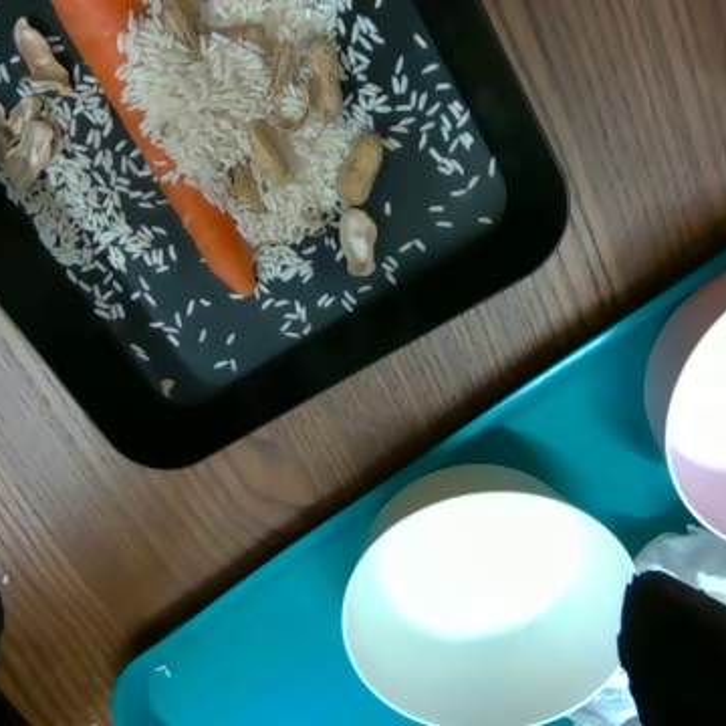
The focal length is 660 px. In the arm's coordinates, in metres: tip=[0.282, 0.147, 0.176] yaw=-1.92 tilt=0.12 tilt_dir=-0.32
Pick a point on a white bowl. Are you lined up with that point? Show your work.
White bowl: pixel (485, 603)
Spot straight below the gripper: (312, 299)
Offset right in the image ≈ 0.083 m
Offset up in the image ≈ -0.145 m
Image right, in the arm's axes = (cos(yaw), sin(yaw)) = (cos(-1.92), sin(-1.92)) = (-0.342, -0.940)
Image up, in the arm's axes = (-sin(yaw), cos(yaw)) = (0.940, -0.342)
Move = offset right · image right + offset up · image up = 0.083 · (-0.342, -0.940) + (-0.145) · (0.940, -0.342) = (-0.165, -0.028) m
Target = tip + move = (0.282, 0.147) + (-0.165, -0.028) = (0.117, 0.119) m
Distance to move = √((-0.165)² + (-0.028)²) = 0.167 m
Lined up (within 0.02 m)? 0.167 ≥ 0.02, so no
